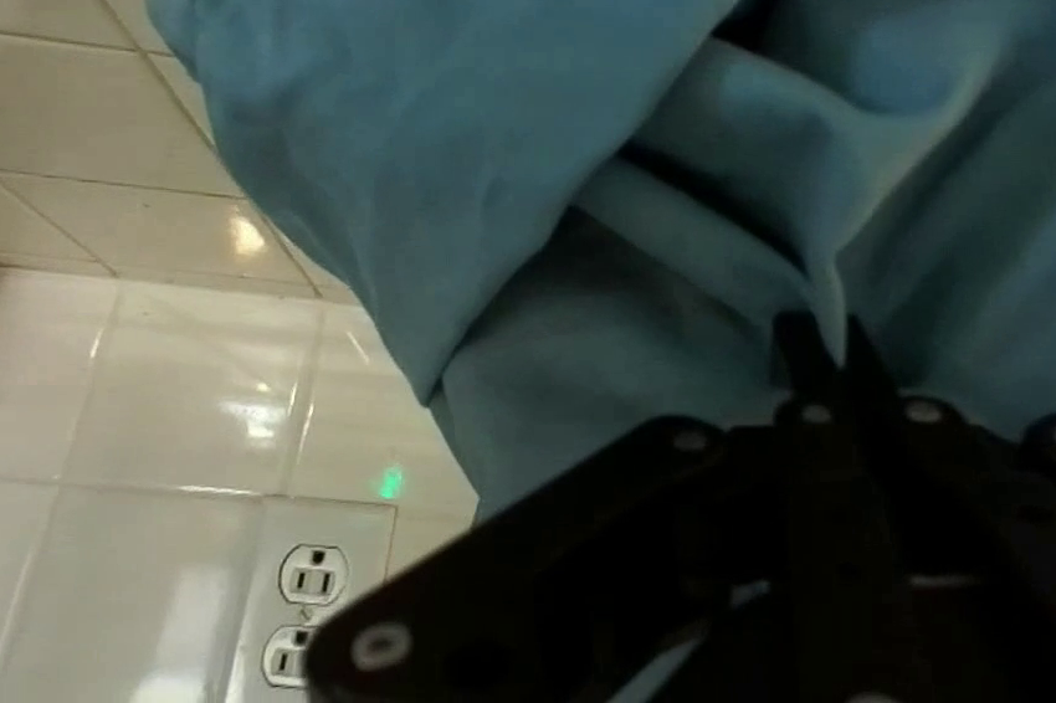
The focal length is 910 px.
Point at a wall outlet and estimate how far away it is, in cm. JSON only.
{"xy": [313, 574], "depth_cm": 46.9}
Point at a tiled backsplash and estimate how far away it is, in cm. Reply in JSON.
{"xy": [37, 160], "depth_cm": 38.4}
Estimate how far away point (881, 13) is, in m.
0.157
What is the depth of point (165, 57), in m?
0.301
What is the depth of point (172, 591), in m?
0.461
